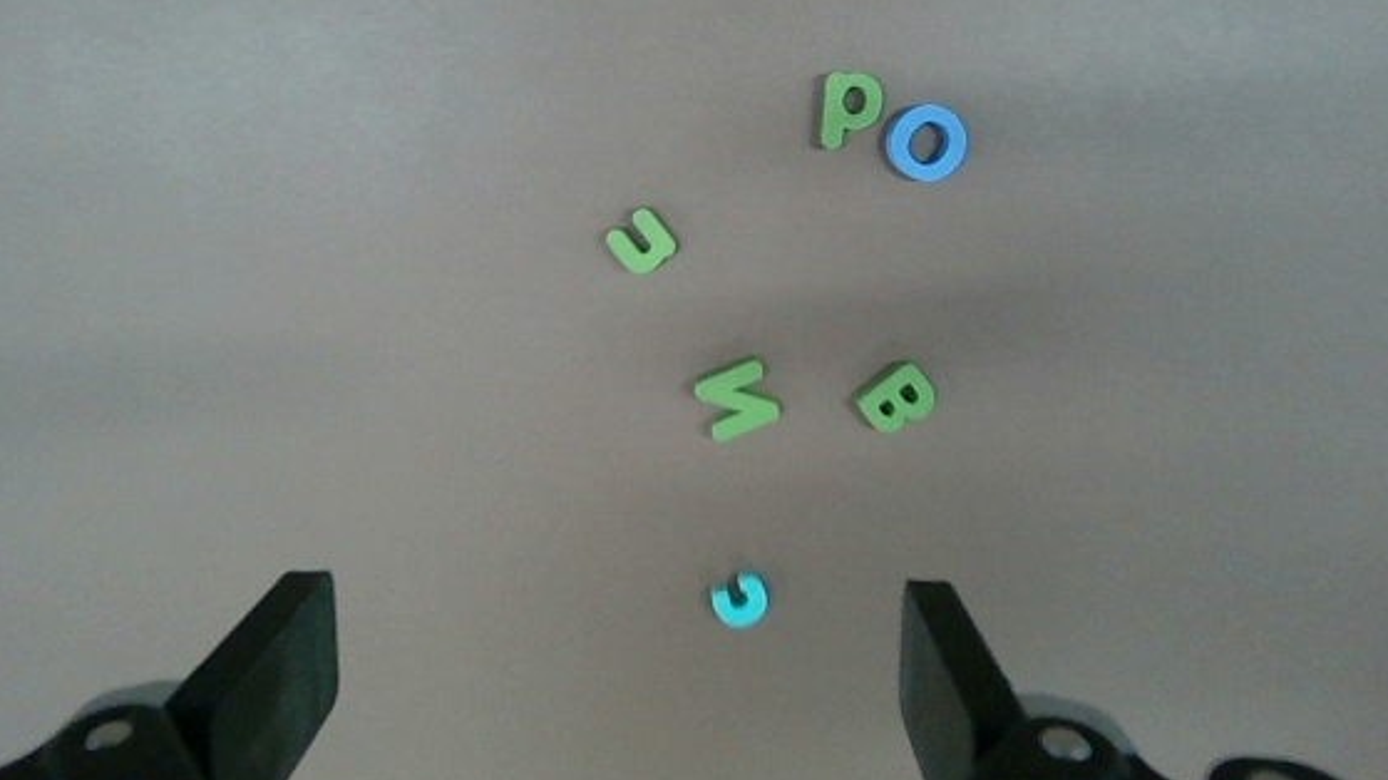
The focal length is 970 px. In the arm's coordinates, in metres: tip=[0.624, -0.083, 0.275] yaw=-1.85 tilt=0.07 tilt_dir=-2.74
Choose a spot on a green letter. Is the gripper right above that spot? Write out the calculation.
Green letter: pixel (748, 408)
Spot straight below the gripper: (630, 313)
Offset right in the picture ≈ 0.053 m
Offset up in the picture ≈ -0.044 m
Picture right, in the arm's axes = (cos(yaw), sin(yaw)) = (cos(-1.85), sin(-1.85)) = (-0.276, -0.961)
Picture up, in the arm's axes = (-sin(yaw), cos(yaw)) = (0.961, -0.276)
Move = offset right · picture right + offset up · picture up = 0.053 · (-0.276, -0.961) + (-0.044) · (0.961, -0.276) = (-0.057, -0.039) m
Goal = tip + move = (0.624, -0.083) + (-0.057, -0.039) = (0.567, -0.122) m
Length of the move = √((-0.057)² + (-0.039)²) = 0.069 m
Lined up (within 0.02 m)? 0.069 ≥ 0.02, so no
